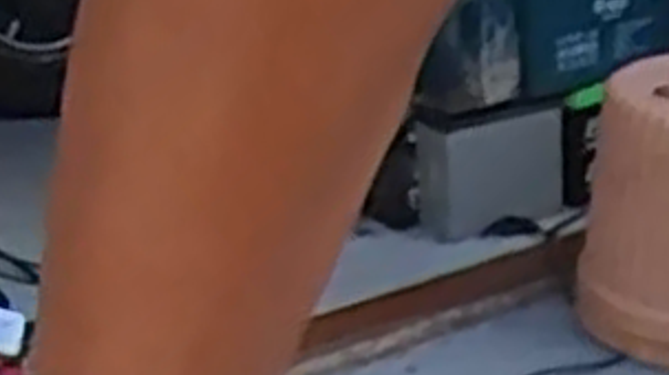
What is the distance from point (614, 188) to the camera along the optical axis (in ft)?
5.028

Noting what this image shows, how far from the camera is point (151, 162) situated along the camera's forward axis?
31.3 centimetres

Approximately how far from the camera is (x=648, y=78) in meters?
1.561

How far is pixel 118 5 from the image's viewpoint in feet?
1.064

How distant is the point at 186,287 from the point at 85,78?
0.053 meters

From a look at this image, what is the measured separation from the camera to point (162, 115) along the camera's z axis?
31.2 centimetres

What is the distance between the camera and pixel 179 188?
314 mm

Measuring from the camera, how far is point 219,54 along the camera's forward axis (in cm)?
31.3

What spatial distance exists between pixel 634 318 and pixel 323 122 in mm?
1273

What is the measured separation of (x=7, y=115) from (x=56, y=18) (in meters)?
0.183

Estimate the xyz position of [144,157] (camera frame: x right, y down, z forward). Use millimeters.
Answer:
(-40, -6, 314)

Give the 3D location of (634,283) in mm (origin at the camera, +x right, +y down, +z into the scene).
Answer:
(311, 100, 1499)

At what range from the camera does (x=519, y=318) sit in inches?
66.68

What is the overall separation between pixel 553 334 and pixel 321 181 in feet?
4.407

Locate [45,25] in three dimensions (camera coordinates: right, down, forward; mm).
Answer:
(-478, -269, 2468)

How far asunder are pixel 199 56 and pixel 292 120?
28 mm

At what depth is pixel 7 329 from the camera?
155.8 centimetres
